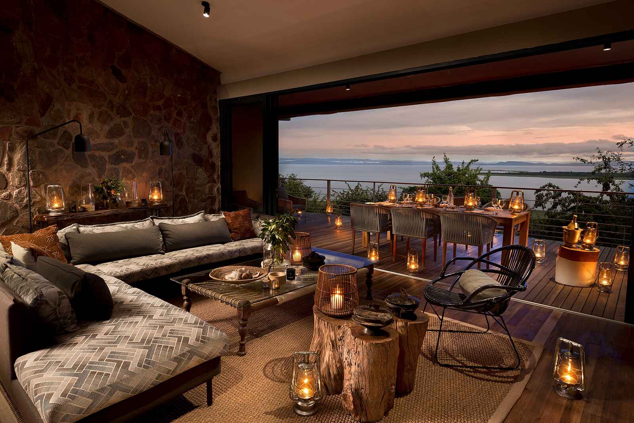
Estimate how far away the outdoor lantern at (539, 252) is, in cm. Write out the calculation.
Opposite edges: (539, 239), (539, 262)
Real span ~ 35.3 cm
Span in the image = 262 - 239 = 23 px
Focal length ~ 370 px
Depth = focal length * real span / span in the image = 370 * 35.3 / 23 = 567.9 cm
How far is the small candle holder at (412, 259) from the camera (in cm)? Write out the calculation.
Opposite edges: (412, 248), (412, 273)
Real span ~ 34.4 cm
Span in the image = 273 - 248 = 25 px
Depth = focal length * real span / span in the image = 370 * 34.4 / 25 = 509.1 cm
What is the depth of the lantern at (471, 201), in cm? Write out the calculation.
Opposite edges: (470, 189), (470, 210)
Real span ~ 32.3 cm
Span in the image = 210 - 189 = 21 px
Depth = focal length * real span / span in the image = 370 * 32.3 / 21 = 569.1 cm
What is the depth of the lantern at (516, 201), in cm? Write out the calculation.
Opposite edges: (516, 190), (516, 212)
Real span ~ 33.5 cm
Span in the image = 212 - 190 = 22 px
Depth = focal length * real span / span in the image = 370 * 33.5 / 22 = 563.4 cm
